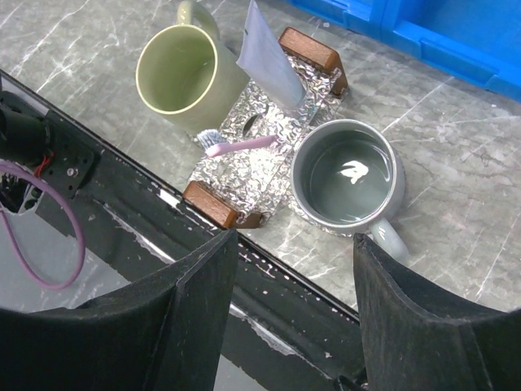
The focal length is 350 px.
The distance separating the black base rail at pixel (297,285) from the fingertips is 24.7 centimeters.
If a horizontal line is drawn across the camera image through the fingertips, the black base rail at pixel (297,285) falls below it.
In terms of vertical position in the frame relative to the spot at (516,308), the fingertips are further up.
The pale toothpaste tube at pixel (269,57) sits 16.7 centimeters from the gripper's fingertips.
